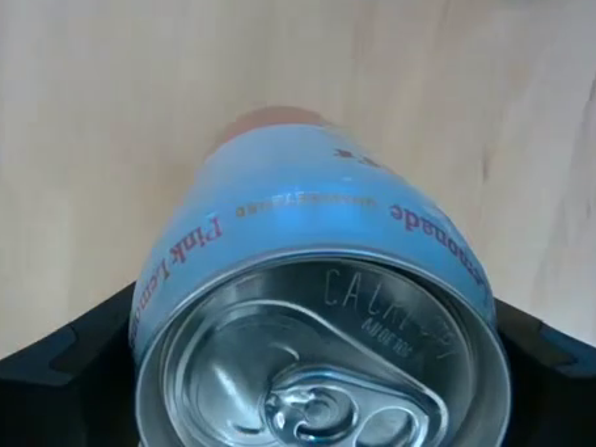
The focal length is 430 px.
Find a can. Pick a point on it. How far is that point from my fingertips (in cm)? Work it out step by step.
Where the fingertips would meet: pixel (278, 289), depth ≈ 11.0 cm
Can: pixel (312, 336), depth ≈ 7.1 cm
Ahead = object depth - fingertip depth = 7.1 - 11.0 = -3.9 cm
Right of the fingertips ≈ 0.2 cm
Down from the fingertips ≈ 0.1 cm
Total distance = √(ahead² + right² + down²) = √((-3.9)² + 0.2² + 0.1²) = 3.9 cm
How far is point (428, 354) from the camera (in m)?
0.073
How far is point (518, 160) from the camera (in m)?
0.250
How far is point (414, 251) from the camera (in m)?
0.066
